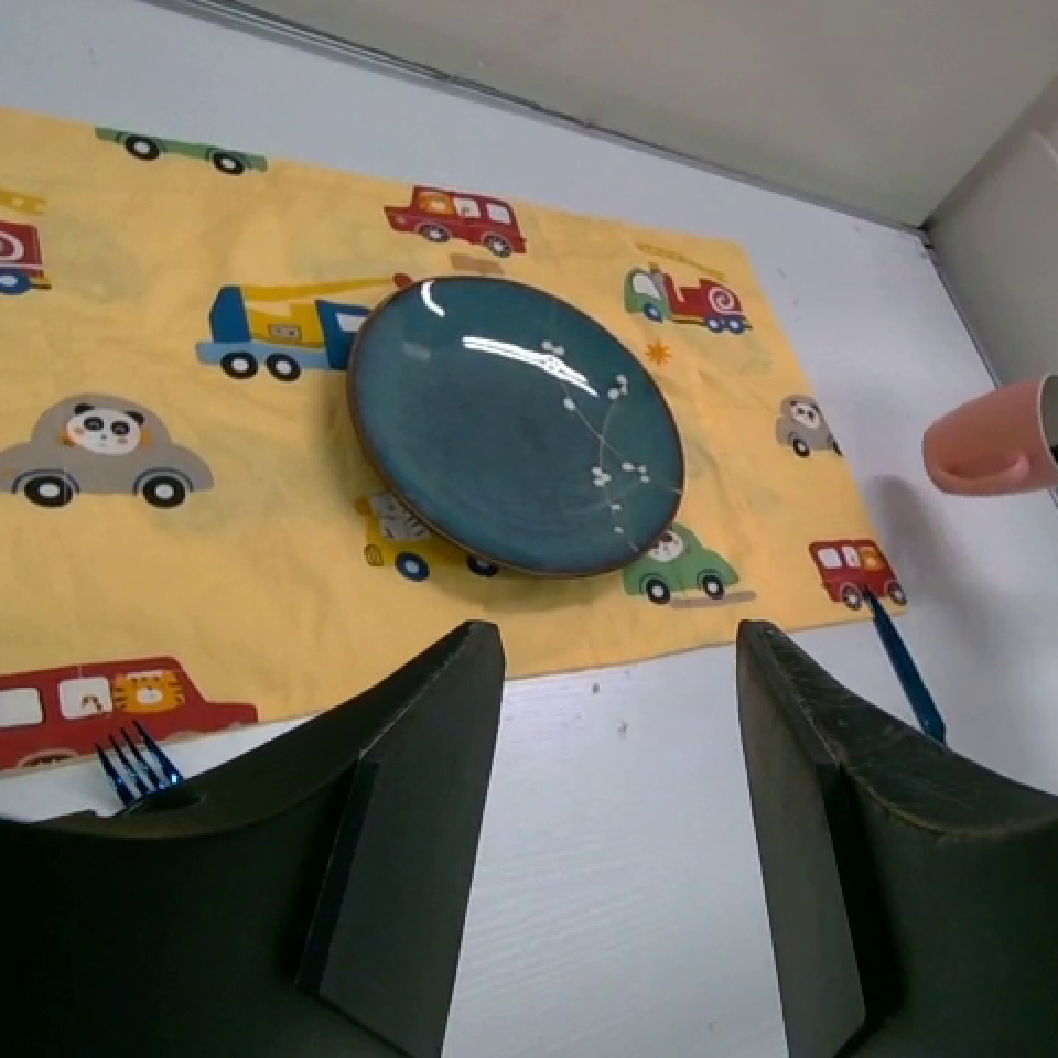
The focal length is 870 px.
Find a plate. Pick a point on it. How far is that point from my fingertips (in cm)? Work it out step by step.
Where the fingertips would meet: pixel (613, 635), depth ≈ 14.9 cm
Plate: pixel (505, 417), depth ≈ 52.8 cm
Ahead = object depth - fingertip depth = 52.8 - 14.9 = 37.9 cm
Right of the fingertips ≈ -8.1 cm
Down from the fingertips ≈ -9.2 cm
Straight-line distance = √(ahead² + right² + down²) = √(37.9² + (-8.1)² + (-9.2)²) = 39.8 cm
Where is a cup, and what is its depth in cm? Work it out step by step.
Pixel: (986, 450)
Opposite edges: (993, 390), (1019, 493)
Apparent size = √((1019 - 993)² + (493 - 390)²) = 106 px
True size ≈ 7.5 cm
Distance from the camera = focal length · true size / apparent size = 870 · 7.5 / 106 = 61.6 cm
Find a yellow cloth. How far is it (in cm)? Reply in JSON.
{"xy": [247, 578], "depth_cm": 40.9}
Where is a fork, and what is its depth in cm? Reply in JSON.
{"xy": [139, 770], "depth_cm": 34.7}
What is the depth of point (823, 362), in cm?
75.5
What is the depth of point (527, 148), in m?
0.688
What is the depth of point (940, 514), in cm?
73.7
